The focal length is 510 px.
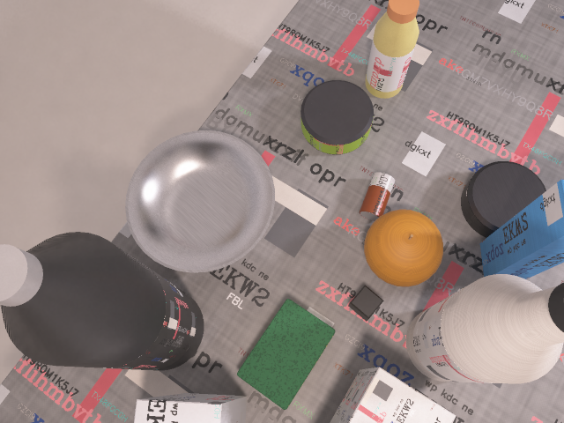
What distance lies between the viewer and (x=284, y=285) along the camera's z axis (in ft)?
1.842

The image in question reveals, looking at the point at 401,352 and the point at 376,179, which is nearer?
the point at 401,352

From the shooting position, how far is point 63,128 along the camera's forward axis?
154.3 centimetres

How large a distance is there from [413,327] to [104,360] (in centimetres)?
30.1

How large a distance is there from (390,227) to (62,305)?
12.60 inches

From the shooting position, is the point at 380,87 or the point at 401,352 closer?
the point at 401,352

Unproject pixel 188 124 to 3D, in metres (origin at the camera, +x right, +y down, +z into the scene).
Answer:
(-0.283, -0.262, 1.525)

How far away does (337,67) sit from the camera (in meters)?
0.645

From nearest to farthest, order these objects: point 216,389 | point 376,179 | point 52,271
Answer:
point 52,271 → point 216,389 → point 376,179

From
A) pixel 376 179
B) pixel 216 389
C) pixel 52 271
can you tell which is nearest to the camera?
pixel 52 271

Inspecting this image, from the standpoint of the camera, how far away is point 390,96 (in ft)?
2.051

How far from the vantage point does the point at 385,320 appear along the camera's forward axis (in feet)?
1.786

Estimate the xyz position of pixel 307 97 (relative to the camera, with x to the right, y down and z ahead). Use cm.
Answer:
(3.0, -13.4, 59.5)

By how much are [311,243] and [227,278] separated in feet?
0.336

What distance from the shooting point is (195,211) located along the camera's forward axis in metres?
0.590

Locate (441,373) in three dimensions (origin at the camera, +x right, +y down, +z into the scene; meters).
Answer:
(0.142, 0.143, 0.449)

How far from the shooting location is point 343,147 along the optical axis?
585 millimetres

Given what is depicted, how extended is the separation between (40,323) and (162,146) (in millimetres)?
325

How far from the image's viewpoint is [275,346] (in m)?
0.506

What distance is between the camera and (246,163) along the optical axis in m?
0.589

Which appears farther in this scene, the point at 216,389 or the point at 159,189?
the point at 159,189

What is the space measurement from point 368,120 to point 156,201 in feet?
0.862

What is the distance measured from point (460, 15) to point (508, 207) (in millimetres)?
279
